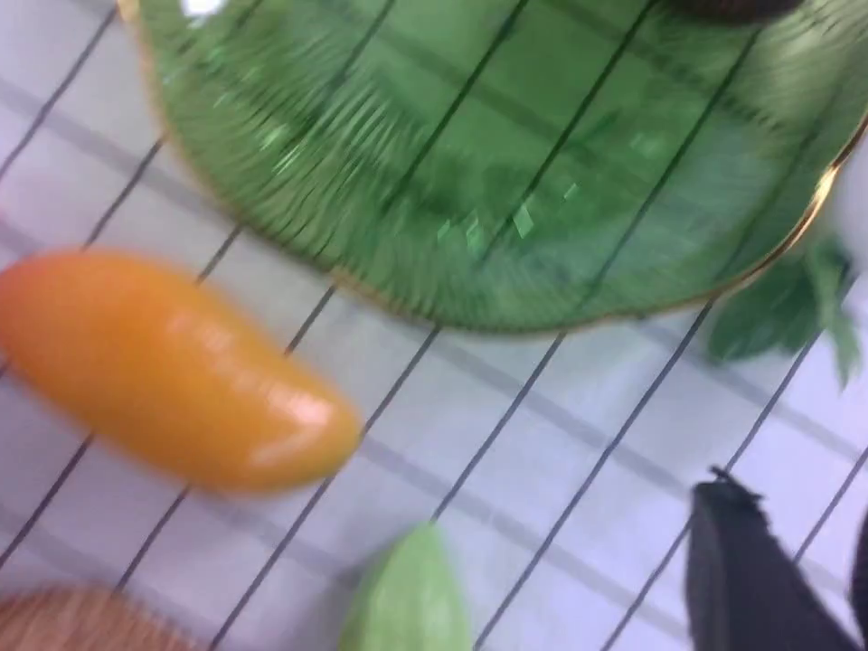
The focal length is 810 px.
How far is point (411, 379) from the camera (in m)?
0.30
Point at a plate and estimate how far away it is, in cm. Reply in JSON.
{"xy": [489, 136], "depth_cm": 30.7}
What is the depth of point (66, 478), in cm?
29.4
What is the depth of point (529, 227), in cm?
30.5
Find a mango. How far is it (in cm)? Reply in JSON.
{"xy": [165, 371], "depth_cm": 25.7}
